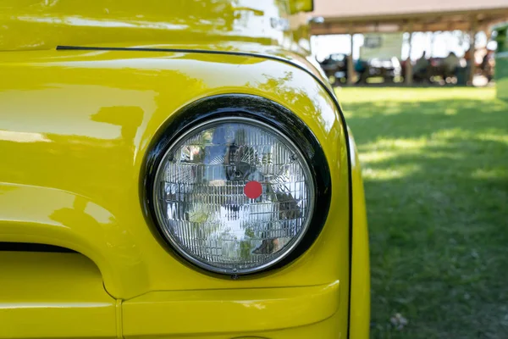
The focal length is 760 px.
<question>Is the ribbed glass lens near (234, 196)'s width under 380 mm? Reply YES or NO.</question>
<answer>YES</answer>
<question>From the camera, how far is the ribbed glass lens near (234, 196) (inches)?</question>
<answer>32.9 in</answer>
